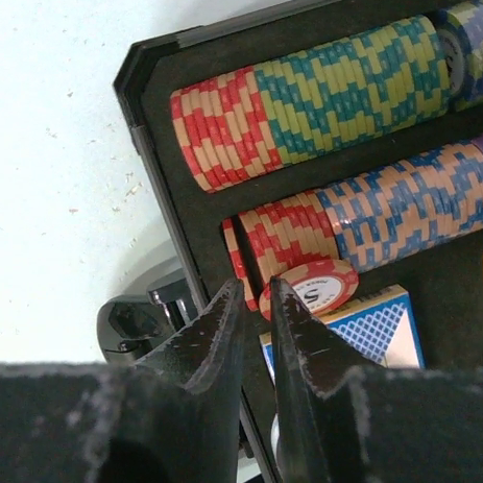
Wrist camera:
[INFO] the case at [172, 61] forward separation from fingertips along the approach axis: 6.6 centimetres
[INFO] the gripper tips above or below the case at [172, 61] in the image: Below
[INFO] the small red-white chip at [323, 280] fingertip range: 2.9 centimetres
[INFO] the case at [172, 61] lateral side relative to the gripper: Left
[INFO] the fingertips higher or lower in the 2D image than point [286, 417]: Higher
